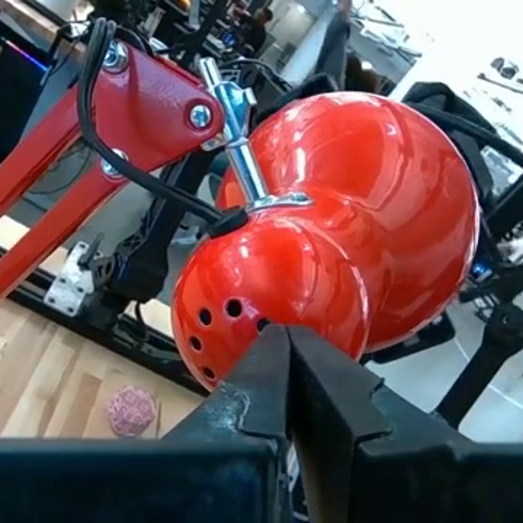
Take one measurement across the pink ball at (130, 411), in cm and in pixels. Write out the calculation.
Physical size ≈ 6.0 cm
Edge pixels: (108, 411), (154, 411)
Apparent size = 154 - 108 = 46 px
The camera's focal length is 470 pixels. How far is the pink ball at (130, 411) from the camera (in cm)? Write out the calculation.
Distance = focal length × physical size / apparent size = 470 × 6.0 / 46 = 61.3 cm
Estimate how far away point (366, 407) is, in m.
0.07
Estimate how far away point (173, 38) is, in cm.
266.4
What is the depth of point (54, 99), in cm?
212.6
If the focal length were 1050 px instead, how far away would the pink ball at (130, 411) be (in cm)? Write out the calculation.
Distance = focal length × physical size / apparent size = 1050 × 6.0 / 46 = 137.0 cm
